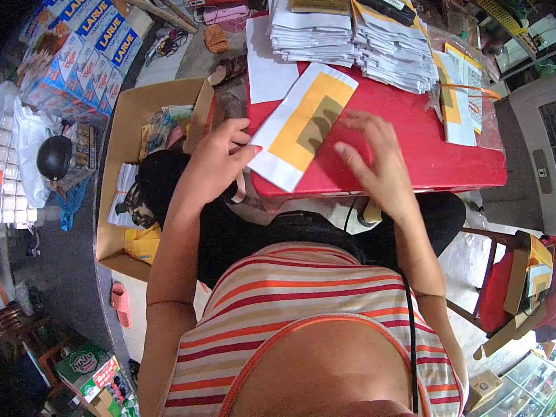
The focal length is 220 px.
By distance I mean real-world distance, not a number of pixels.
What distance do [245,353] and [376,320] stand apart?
12.6cm

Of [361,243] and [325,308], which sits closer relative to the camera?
[325,308]

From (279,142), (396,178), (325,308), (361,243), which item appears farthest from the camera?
(361,243)

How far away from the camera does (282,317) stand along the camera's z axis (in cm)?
17.3

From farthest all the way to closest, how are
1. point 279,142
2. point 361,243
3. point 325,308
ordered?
1. point 361,243
2. point 279,142
3. point 325,308

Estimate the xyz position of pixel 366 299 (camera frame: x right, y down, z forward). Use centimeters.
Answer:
(9.0, 9.4, 19.1)

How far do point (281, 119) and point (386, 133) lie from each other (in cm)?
16.1

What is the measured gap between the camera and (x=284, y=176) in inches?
12.19

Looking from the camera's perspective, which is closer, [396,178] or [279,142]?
[396,178]

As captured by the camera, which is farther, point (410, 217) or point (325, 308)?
point (410, 217)

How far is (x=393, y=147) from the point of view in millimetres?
226

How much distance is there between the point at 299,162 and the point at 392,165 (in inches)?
5.37

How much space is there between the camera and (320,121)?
1.052 ft

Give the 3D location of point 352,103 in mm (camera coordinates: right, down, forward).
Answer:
(125, -181, 321)

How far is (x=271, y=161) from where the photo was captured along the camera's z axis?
30.4 centimetres

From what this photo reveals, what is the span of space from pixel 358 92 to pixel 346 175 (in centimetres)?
15.8

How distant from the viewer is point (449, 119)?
29.9 centimetres

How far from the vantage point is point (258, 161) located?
0.300 metres

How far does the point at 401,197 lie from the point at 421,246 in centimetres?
8.8

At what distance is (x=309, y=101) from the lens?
31.9 cm

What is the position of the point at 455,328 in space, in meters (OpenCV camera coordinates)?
(0.995, 0.682, 0.752)

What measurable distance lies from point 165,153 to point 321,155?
77.3 centimetres

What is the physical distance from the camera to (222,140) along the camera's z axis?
24.2 centimetres
